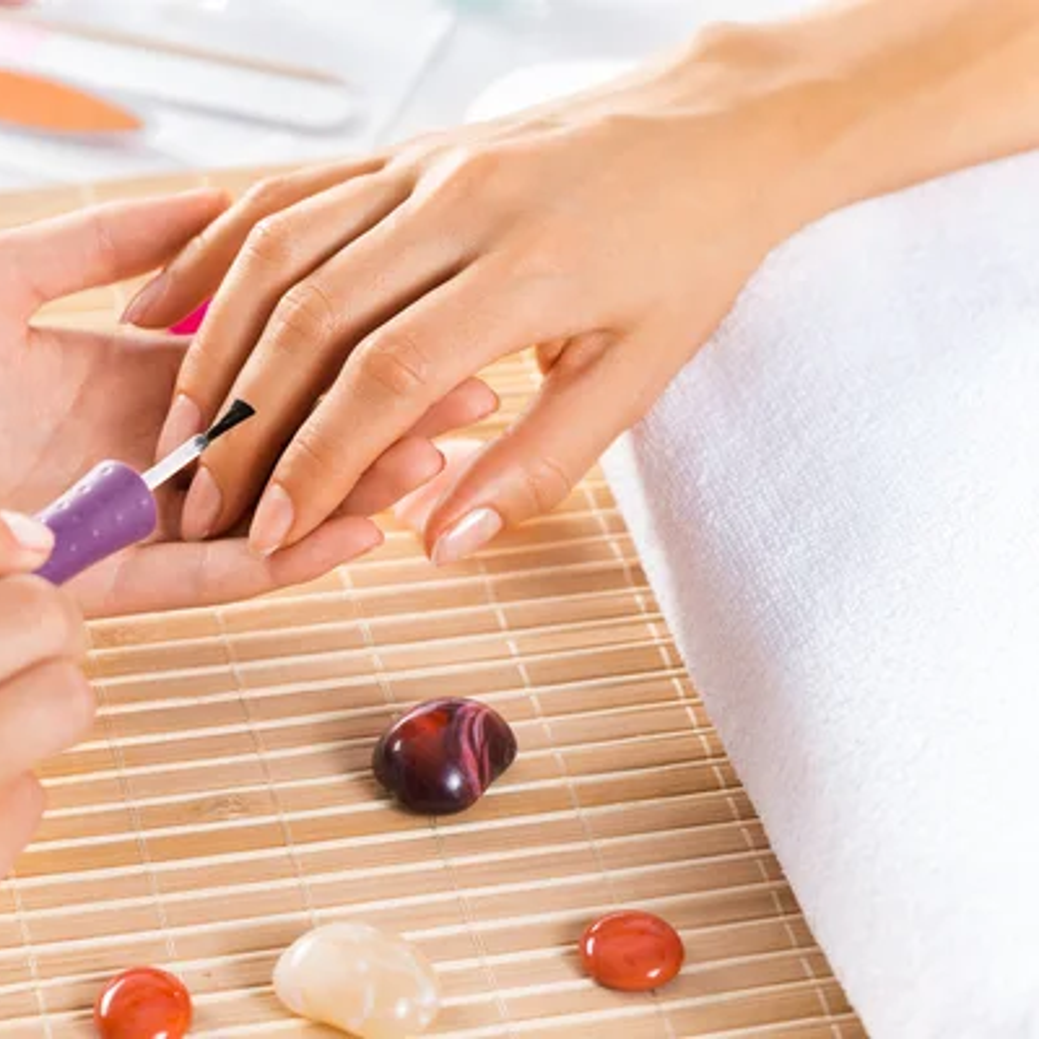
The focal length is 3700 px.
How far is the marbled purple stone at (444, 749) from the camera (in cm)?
72.4
